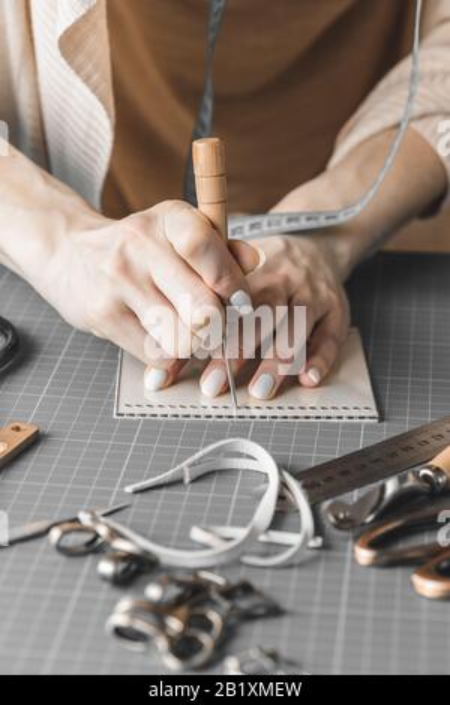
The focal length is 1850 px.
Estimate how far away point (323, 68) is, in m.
1.194
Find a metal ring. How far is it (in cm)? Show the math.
Pixel: (135, 632)
Edge pixels: (107, 620), (168, 645)
Size in the image = √((168 - 107)² + (645 - 620)²) = 66 px
True size ≈ 2.7 cm
Distance = focal length × true size / size in the image = 1850 × 2.7 / 66 = 75.7 cm
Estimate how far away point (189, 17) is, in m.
1.129
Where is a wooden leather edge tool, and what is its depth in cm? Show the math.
Pixel: (213, 209)
Edge pixels: (207, 140), (234, 413)
Size in the image = √((234 - 207)² + (413 - 140)²) = 274 px
True size ≈ 12.7 cm
Distance = focal length × true size / size in the image = 1850 × 12.7 / 274 = 85.7 cm
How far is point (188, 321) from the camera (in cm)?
89.9
